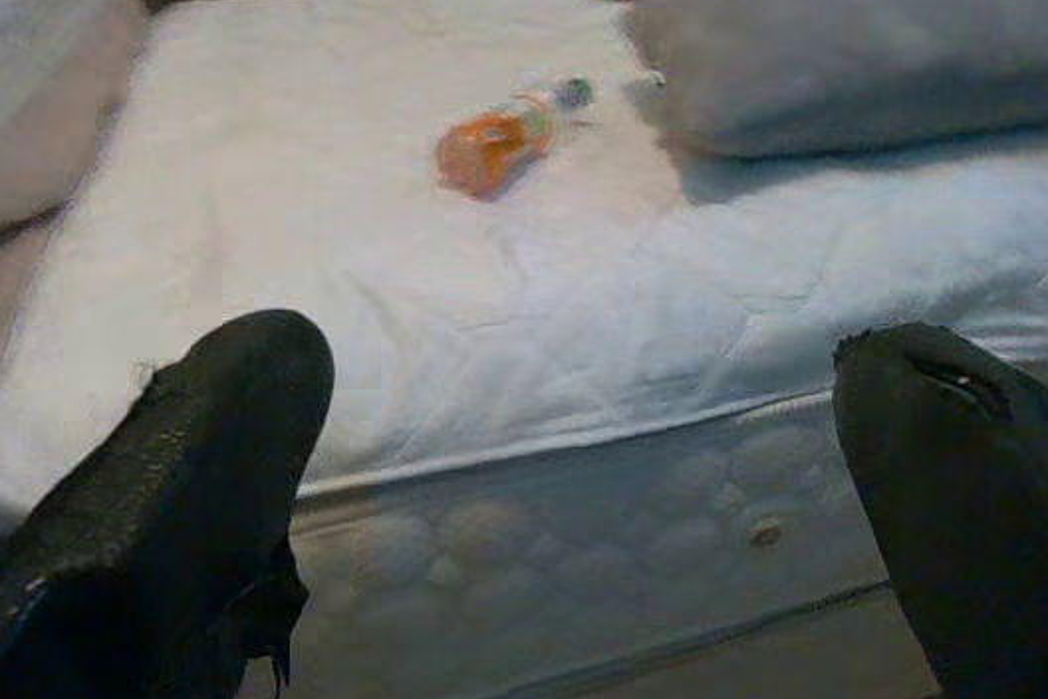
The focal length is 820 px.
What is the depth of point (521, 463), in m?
0.48
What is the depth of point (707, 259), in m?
0.55
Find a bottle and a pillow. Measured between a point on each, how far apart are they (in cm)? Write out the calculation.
Bottle: pixel (483, 149), depth ≈ 62.8 cm
Pillow: pixel (919, 26), depth ≈ 57.2 cm
Difference across the image ≈ 32.0 cm
Depth difference = 62.8 - 57.2 = 5.6 cm
Straight-line distance = √(difference across the image² + depth difference²) = √(32.0² + 5.6²) = 32.5 cm
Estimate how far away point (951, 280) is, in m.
0.54
